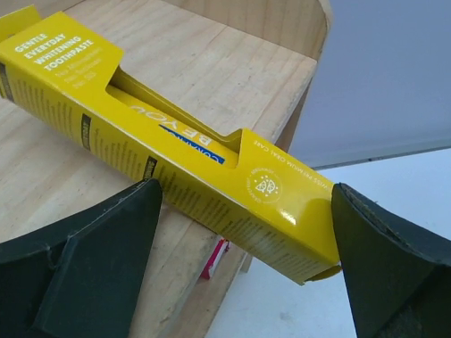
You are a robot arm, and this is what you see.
Input: My fingers vs the yellow carton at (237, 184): how far apart, left to right?
Output: Measured sideways from the fingers, the position of the yellow carton is 0.3 cm left.
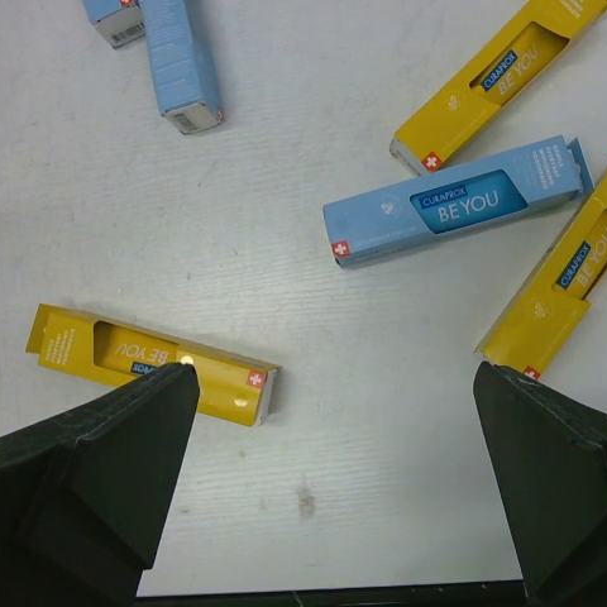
Input: My fingers vs the yellow toothpaste carton at (84, 344): how far apart, left to right?
Output: Measured sideways from the fingers, the position of the yellow toothpaste carton at (84, 344) is 16.6 cm left.
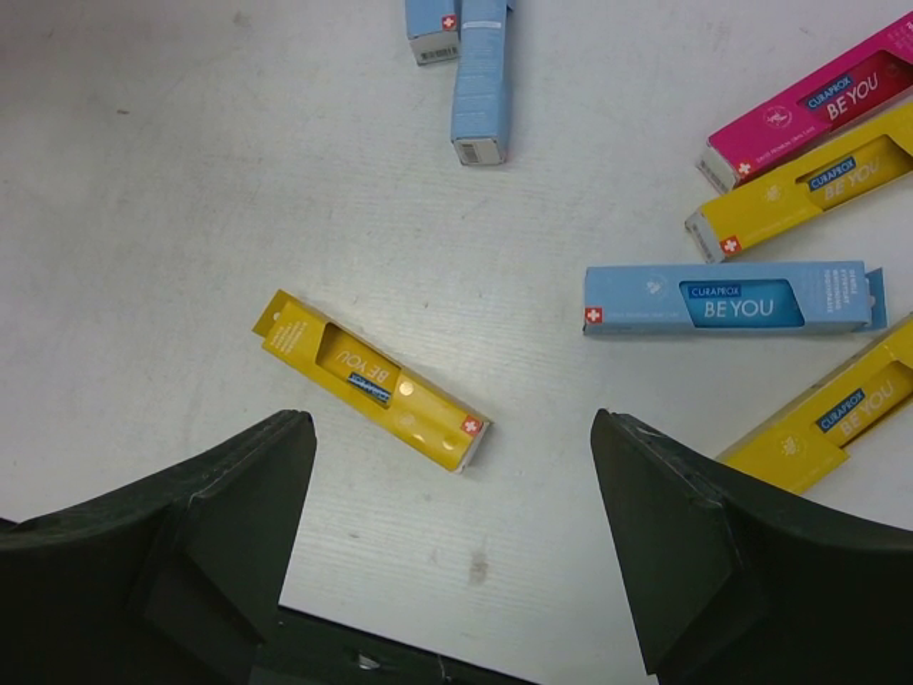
Input: My fingers vs the yellow toothpaste at (873, 156): how far apart, left to right?
Output: Measured sideways from the fingers, the position of the yellow toothpaste at (873, 156) is 25.4 cm right.
